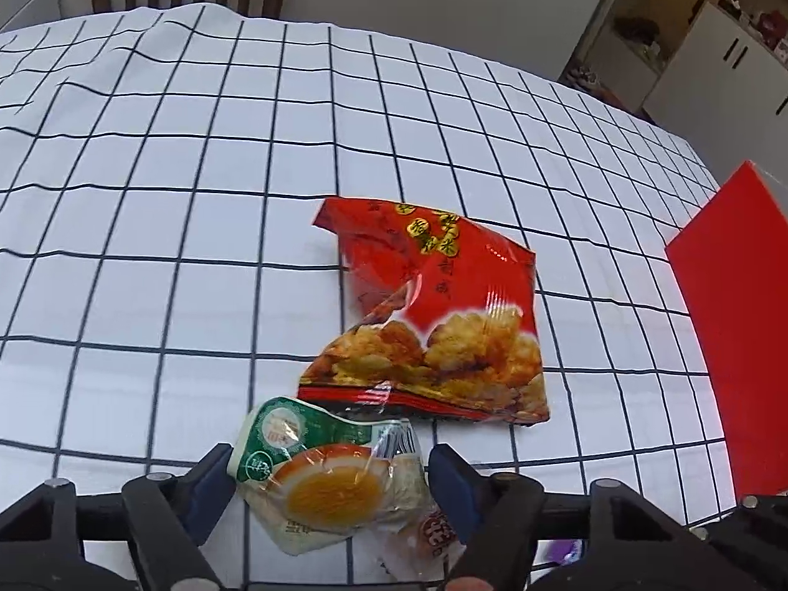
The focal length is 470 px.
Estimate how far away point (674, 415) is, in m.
0.220
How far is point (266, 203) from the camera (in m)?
0.234
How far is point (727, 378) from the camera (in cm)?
22.6
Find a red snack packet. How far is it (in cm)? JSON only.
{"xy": [446, 338], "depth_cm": 15.0}
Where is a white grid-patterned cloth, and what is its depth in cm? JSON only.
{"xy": [83, 259], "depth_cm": 19.9}
